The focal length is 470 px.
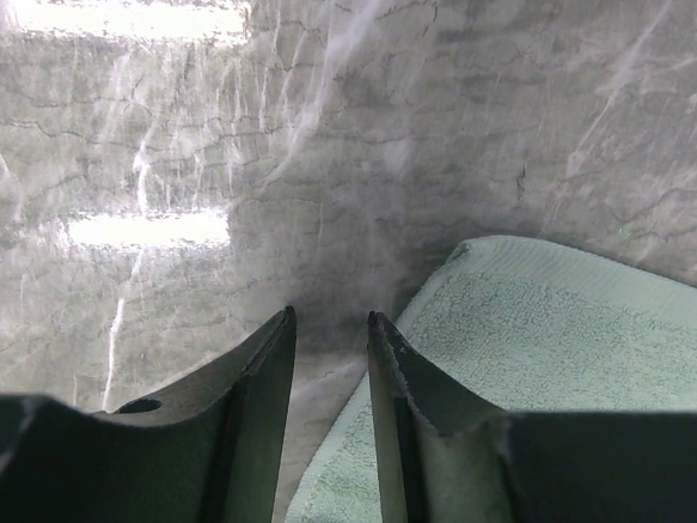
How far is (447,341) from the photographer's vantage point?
0.159 metres

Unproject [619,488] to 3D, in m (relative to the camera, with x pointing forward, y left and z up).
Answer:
(0.030, -0.018, -0.015)

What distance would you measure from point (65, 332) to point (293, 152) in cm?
9.3

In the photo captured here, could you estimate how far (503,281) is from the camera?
5.96 inches

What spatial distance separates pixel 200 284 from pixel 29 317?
0.055 m

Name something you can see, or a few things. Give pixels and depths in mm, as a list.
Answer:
- green towel (566, 335): 162 mm

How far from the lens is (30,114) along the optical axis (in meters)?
0.121

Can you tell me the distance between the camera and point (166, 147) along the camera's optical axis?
0.417ft

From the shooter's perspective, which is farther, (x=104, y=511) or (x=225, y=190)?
(x=225, y=190)

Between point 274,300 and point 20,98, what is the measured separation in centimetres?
8.7

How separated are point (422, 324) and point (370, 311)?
0.018m

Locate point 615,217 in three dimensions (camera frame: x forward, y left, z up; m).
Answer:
(0.147, -0.085, 0.014)

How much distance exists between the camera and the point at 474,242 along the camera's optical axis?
0.480 feet

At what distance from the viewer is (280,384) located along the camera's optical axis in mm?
113

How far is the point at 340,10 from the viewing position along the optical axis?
117 mm

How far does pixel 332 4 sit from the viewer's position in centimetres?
11.6

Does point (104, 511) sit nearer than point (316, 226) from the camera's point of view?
Yes

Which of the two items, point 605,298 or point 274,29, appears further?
point 605,298
